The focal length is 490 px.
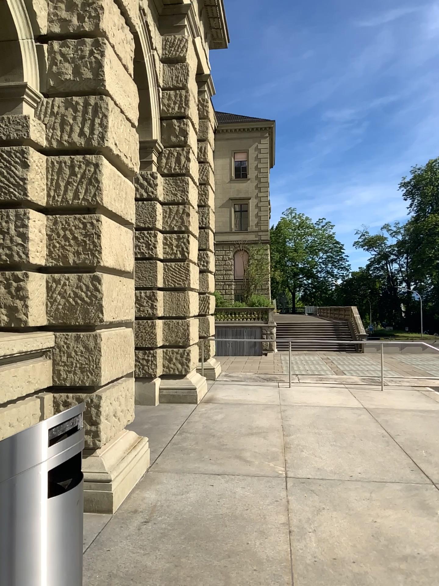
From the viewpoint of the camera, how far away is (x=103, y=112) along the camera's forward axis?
4.22 metres

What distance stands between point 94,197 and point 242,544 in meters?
2.95

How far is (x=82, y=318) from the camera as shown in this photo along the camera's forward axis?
4168mm

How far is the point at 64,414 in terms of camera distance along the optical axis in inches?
86.7

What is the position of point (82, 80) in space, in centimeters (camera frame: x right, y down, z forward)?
(-119, -179, 423)

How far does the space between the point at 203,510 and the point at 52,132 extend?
3375mm

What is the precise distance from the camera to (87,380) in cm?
411

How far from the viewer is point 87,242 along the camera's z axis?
417cm

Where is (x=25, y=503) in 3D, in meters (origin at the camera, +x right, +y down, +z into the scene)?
(-0.66, 0.74, 1.66)

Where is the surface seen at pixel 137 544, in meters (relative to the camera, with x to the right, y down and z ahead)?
(-0.56, 1.78, 3.36)

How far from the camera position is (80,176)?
4207 millimetres

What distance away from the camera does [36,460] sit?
1710mm

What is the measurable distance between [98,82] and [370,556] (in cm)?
421

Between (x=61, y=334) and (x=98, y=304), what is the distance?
39cm

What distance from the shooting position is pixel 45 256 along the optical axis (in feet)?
13.5

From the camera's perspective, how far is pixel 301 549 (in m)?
3.28
